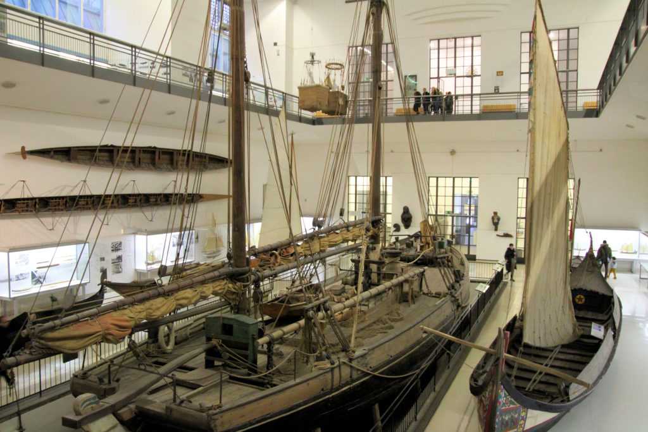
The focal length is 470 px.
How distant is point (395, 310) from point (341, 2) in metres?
15.2

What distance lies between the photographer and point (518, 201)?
17.6 metres

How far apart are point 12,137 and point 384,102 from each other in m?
12.3

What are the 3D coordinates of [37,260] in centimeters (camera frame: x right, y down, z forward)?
(-503, 79, 819)

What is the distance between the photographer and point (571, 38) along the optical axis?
16562mm

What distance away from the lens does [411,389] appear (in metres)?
6.71

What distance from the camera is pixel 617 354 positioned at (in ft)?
28.7

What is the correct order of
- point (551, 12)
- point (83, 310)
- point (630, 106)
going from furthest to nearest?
point (551, 12) > point (630, 106) > point (83, 310)

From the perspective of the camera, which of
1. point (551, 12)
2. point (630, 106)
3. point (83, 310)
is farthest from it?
point (551, 12)

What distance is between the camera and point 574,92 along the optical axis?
53.3 feet

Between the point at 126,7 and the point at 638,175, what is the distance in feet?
55.4

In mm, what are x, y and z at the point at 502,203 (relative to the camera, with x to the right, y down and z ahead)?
(6628, -447, 17375)

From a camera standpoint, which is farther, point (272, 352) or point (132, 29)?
point (132, 29)

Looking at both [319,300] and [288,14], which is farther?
[288,14]

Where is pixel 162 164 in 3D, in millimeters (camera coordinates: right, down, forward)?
(-4036, -1301, 11703)

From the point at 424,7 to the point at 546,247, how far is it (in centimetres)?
1472

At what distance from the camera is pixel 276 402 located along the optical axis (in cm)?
482

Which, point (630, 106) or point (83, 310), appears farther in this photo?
point (630, 106)

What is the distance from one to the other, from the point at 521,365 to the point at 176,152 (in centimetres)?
927

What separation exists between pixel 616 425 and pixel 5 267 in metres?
9.52

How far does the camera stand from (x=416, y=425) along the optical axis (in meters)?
5.89

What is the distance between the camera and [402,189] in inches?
745

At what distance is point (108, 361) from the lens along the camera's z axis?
507 centimetres
